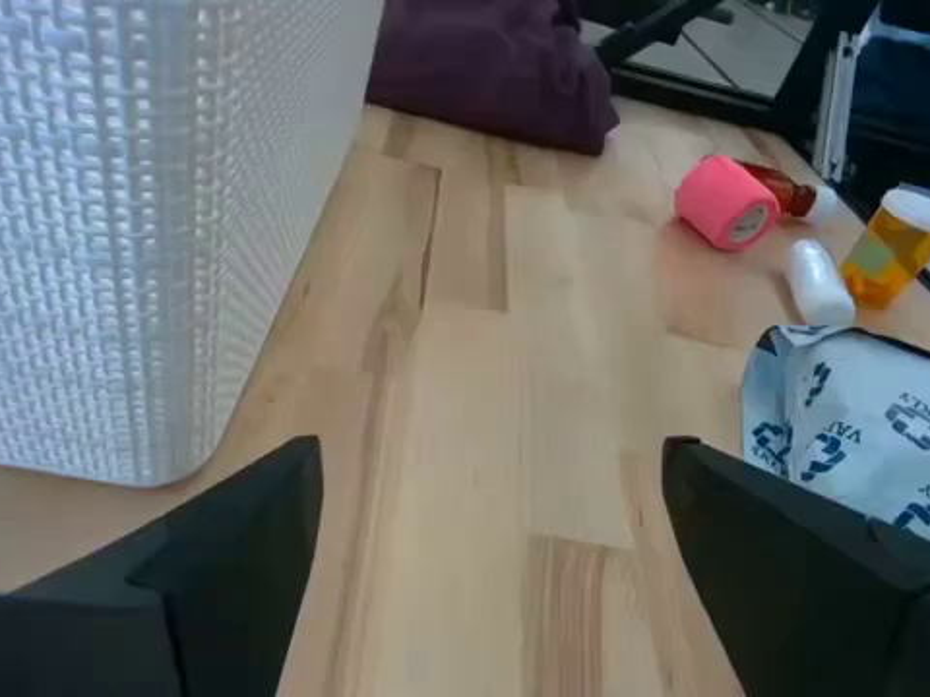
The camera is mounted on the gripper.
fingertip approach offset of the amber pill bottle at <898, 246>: 31cm
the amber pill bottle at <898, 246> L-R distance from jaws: Right: 29cm
